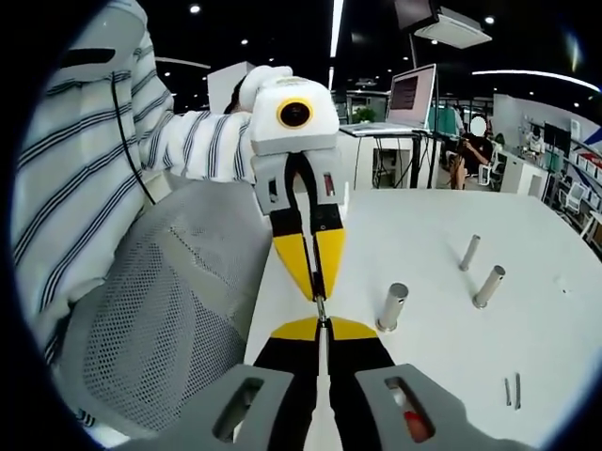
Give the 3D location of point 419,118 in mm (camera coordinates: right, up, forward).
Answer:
(343, 363, 509)

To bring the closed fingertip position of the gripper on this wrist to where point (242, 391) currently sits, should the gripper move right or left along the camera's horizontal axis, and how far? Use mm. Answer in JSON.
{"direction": "left", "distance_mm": 26}

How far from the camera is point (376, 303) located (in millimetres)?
232

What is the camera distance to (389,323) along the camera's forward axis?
0.614 feet

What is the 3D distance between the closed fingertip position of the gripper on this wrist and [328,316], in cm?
10.7

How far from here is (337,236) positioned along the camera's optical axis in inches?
5.37

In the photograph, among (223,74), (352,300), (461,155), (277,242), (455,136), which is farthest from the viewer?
(223,74)

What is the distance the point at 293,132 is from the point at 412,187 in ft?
2.650

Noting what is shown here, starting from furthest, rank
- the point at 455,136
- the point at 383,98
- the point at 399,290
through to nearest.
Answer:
the point at 383,98 → the point at 455,136 → the point at 399,290

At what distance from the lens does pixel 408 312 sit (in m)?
0.211

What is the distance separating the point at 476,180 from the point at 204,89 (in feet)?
17.930

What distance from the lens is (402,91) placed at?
23.44 inches

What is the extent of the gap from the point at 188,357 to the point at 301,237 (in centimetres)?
17.6

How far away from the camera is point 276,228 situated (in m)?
0.138

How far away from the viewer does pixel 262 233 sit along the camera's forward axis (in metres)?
0.372

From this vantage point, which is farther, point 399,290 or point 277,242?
point 399,290

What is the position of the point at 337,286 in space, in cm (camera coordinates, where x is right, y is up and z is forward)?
(3.2, -7.6, 26.3)

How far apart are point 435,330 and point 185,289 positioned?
30.0 cm

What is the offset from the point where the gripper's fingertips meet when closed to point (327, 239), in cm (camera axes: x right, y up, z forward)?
(0.6, 5.6, 1.0)

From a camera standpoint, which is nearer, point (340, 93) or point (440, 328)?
point (440, 328)

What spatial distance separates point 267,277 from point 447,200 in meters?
0.504

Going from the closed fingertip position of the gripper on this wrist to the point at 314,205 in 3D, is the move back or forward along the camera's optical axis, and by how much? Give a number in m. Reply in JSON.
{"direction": "forward", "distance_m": 0.025}

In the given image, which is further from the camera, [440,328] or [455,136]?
[455,136]

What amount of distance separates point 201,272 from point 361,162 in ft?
6.343

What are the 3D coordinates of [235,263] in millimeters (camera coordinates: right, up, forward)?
(-120, -51, 286)

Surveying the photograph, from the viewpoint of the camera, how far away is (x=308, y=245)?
346 millimetres

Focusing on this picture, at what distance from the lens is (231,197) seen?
0.338 meters
